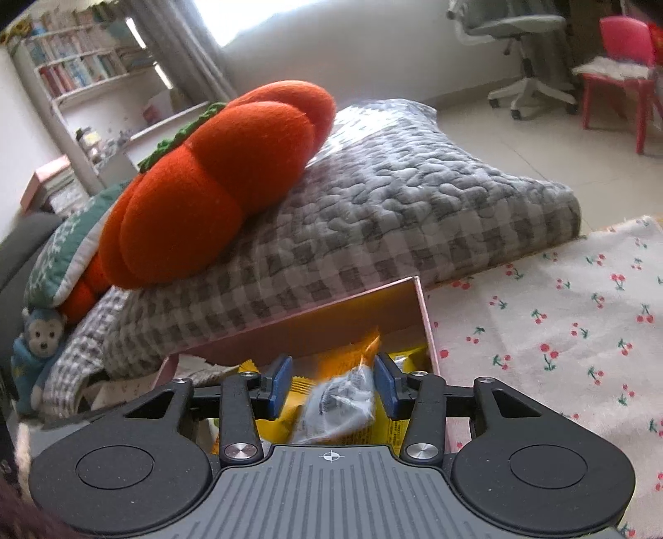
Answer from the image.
The orange-and-silver packet at pixel (343, 398) from point (496, 426), distance? Report lengths in cm. Reply in plain English. Answer: 7.0 cm or so.
Estimate how far from the lens the box at pixel (422, 307) is. Report lengths in cm. Reply in plain English. Answer: The camera is 17.6 cm from the box at pixel (422, 307).
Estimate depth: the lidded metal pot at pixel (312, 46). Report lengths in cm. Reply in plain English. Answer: I can't see the lidded metal pot here.
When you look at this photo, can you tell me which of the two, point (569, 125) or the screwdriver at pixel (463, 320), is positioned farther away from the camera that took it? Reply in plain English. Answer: There isn't a screwdriver in this view.
